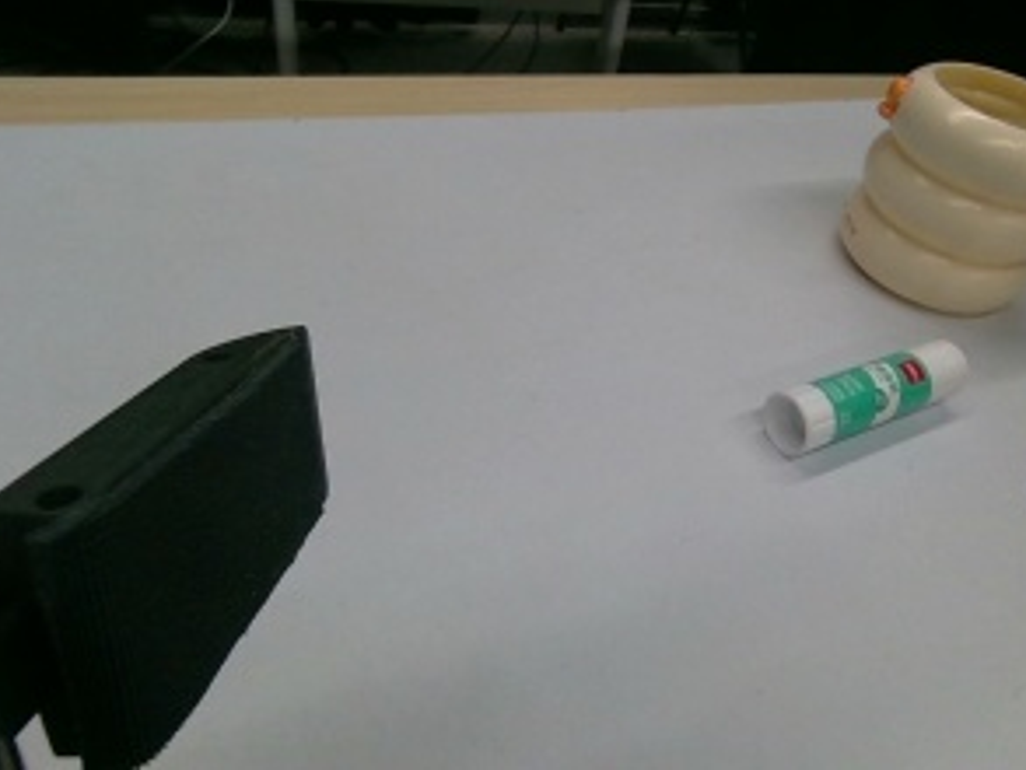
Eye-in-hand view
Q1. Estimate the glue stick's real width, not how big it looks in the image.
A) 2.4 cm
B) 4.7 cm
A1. A

